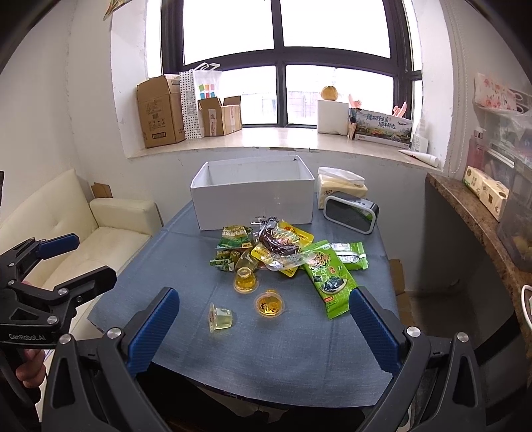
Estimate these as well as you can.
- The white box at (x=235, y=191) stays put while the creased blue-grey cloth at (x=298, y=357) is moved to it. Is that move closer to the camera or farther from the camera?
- farther
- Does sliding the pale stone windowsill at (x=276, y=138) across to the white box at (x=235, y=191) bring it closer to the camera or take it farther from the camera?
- closer
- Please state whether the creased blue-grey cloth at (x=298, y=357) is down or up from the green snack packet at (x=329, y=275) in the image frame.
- down
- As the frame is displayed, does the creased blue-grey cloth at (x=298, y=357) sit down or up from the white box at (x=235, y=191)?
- down
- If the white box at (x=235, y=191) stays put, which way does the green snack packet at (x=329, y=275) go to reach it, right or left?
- left
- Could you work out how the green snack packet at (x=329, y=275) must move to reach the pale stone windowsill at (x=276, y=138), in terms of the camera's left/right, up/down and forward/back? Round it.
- left 6 cm, then up 47 cm, then forward 48 cm
